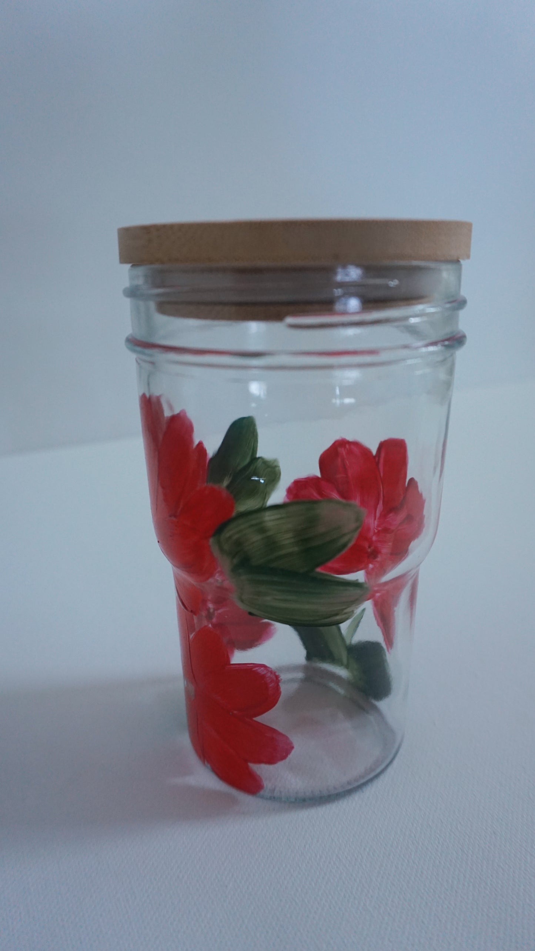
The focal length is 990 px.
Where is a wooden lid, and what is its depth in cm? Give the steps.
Position in the image: (294, 240)
Endpoints: (121, 246), (468, 238)
Size in the image = √((468 - 121)² + (246 - 238)²) = 347 px
Physical size ≈ 8.0 cm
Distance = focal length × physical size / size in the image = 990 × 8.0 / 347 = 22.8 cm
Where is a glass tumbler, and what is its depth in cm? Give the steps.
Position in the image: (294, 476)
Endpoints: (294, 224), (294, 800)
Size in the image = 800 - 224 = 576 px
Physical size ≈ 15.7 cm
Distance = focal length × physical size / size in the image = 990 × 15.7 / 576 = 27.0 cm
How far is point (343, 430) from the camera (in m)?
0.281
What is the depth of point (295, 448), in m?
0.293
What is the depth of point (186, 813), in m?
0.278
